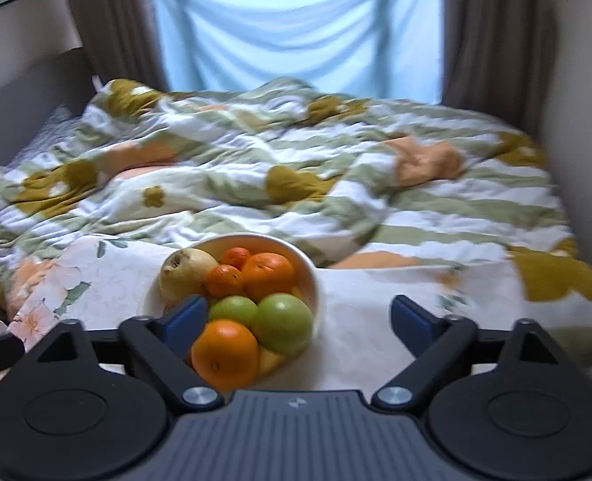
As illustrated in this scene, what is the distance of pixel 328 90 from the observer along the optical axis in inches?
54.69

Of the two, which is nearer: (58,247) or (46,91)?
(58,247)

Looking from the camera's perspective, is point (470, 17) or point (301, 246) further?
point (470, 17)

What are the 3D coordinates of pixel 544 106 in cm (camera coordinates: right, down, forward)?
(94.3, -48.9, 91.6)

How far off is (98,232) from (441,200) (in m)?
0.863

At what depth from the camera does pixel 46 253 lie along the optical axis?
72.8cm

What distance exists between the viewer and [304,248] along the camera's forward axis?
59.4cm

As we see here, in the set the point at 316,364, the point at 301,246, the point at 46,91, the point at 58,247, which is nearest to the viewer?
the point at 316,364

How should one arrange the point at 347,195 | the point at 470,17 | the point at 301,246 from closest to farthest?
1. the point at 301,246
2. the point at 347,195
3. the point at 470,17

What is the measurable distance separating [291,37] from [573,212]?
1.297 meters

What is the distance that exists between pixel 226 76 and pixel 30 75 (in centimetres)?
97.4

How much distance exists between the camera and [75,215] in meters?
0.835

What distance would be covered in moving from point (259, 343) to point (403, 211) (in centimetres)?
55.7

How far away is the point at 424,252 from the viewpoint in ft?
1.911

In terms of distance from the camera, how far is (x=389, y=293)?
35.8cm

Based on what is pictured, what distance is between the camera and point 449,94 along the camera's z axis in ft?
3.797

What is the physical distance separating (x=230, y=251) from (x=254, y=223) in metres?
0.364

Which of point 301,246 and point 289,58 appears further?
point 289,58

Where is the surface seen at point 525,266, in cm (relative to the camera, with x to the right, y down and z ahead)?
(39.4, 5.1, 47.3)

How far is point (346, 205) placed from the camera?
0.649 m

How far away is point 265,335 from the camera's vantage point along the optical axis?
0.269 metres

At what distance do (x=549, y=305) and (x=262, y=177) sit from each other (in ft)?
2.148

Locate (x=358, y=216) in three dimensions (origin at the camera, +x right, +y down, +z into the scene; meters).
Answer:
(0.124, -0.046, 0.652)
